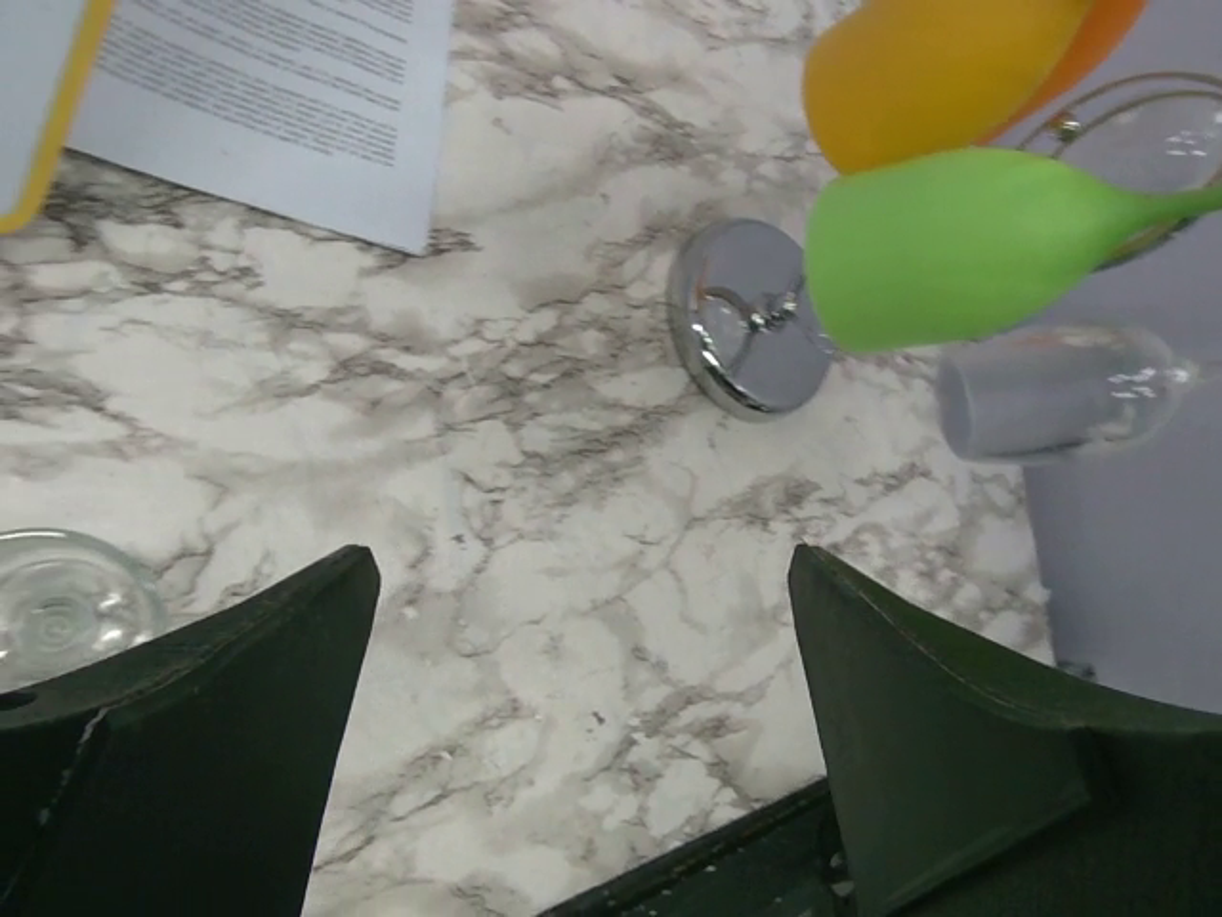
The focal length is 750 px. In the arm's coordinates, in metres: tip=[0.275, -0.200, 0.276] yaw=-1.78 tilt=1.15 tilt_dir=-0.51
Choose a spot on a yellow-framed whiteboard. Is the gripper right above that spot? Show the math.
Yellow-framed whiteboard: pixel (48, 37)
Where the gripper would land: (303, 590)
Offset right in the image ~ -0.115 m
Offset up in the image ~ 0.181 m
Image right, in the arm's axes = (cos(yaw), sin(yaw)) = (cos(-1.78), sin(-1.78)) = (-0.208, -0.978)
Image up, in the arm's axes = (-sin(yaw), cos(yaw)) = (0.978, -0.208)
Move = offset right * image right + offset up * image up = -0.115 * (-0.208, -0.978) + 0.181 * (0.978, -0.208) = (0.201, 0.075) m
Target = tip + move = (0.275, -0.200) + (0.201, 0.075) = (0.476, -0.125) m
Distance to move = sqrt(0.201**2 + 0.075**2) = 0.215 m
Lined up (within 0.02 m)? 0.215 >= 0.02, so no
